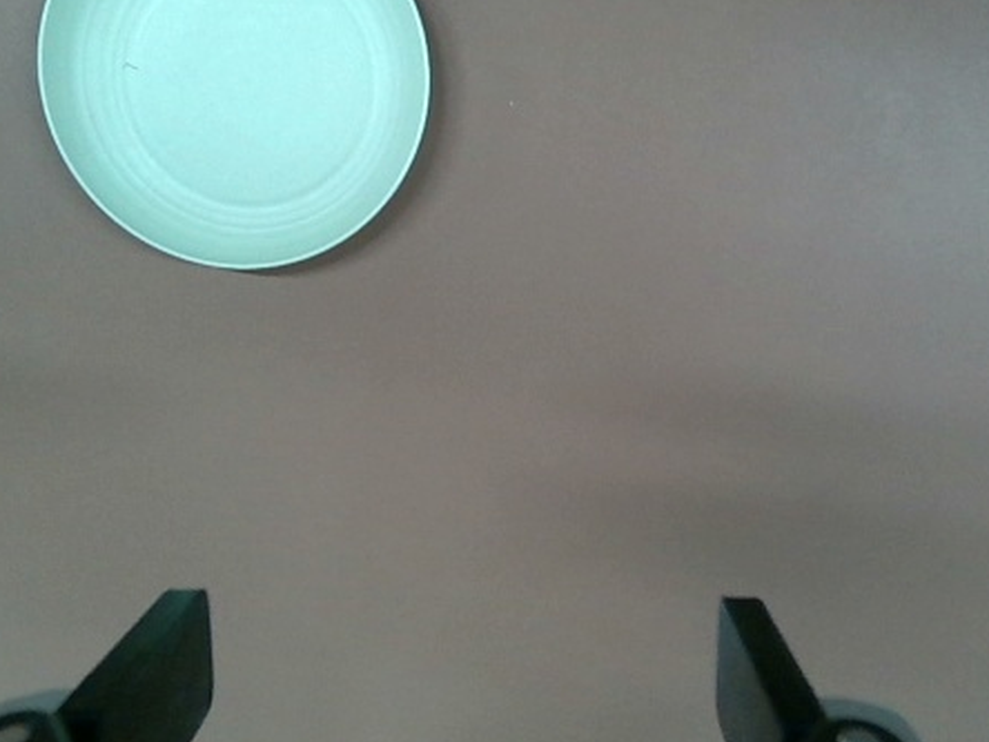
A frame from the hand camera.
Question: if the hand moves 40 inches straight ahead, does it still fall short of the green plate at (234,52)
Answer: No.

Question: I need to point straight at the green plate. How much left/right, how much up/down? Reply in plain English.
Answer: 6.5 inches to the left and 6.6 inches up, roughly.

